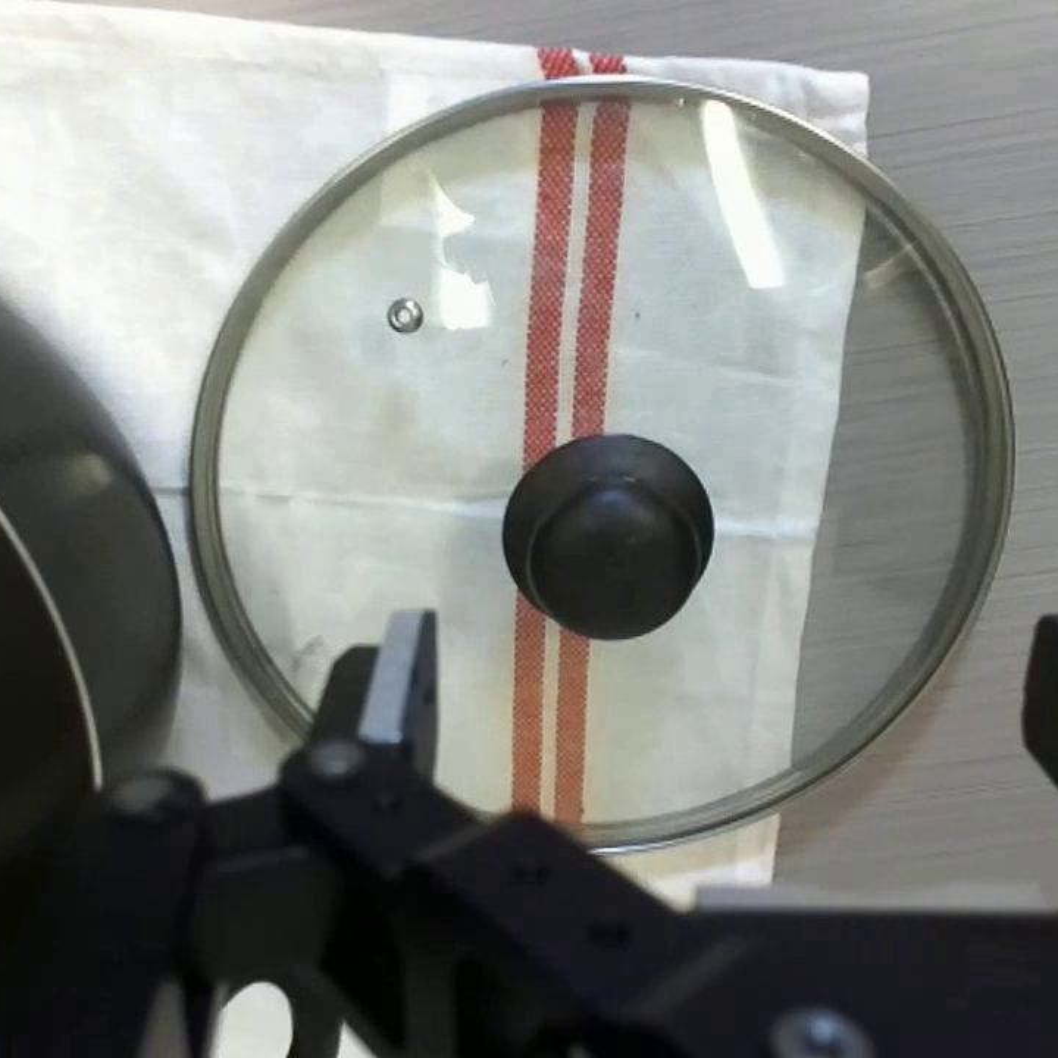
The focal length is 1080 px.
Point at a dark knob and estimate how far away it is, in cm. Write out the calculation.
Pixel: (612, 509)
Edges: (520, 480), (694, 585)
Size in the image = sqrt((694 - 520)^2 + (585 - 480)^2) = 203 px
Actual size: about 5.3 cm
Distance from the camera = focal length * actual size / size in the image = 1080 * 5.3 / 203 = 28.2 cm
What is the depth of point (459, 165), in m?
0.30
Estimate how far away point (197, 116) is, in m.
0.30
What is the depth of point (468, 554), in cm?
34.2
